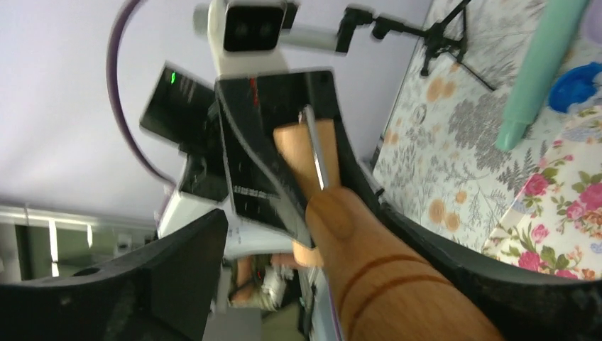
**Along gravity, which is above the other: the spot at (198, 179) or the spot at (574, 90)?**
the spot at (198, 179)

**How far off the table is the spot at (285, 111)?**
0.292 m

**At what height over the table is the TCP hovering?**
0.285 m

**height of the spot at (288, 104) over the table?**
0.291 m

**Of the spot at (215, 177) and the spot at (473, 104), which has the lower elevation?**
the spot at (473, 104)

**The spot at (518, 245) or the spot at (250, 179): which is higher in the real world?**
the spot at (250, 179)

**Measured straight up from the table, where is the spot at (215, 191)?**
0.337 m

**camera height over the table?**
0.320 m

